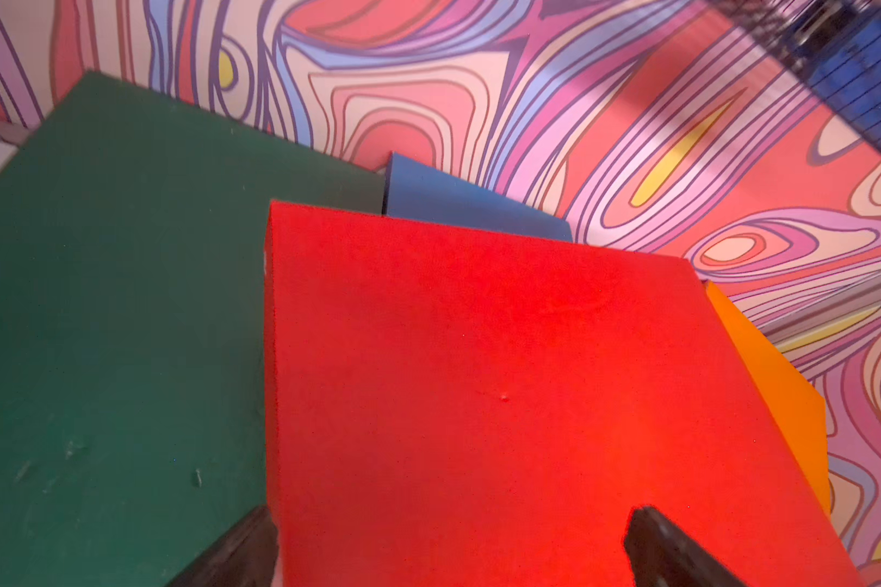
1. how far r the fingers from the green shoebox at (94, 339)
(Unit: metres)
It measures 0.249 metres.
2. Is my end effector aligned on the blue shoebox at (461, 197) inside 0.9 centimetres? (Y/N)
N.
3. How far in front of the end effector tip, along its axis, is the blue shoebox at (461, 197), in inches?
About 15.2 inches.
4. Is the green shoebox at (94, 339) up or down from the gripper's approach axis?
Move down.
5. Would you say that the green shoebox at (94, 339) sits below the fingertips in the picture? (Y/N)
N.
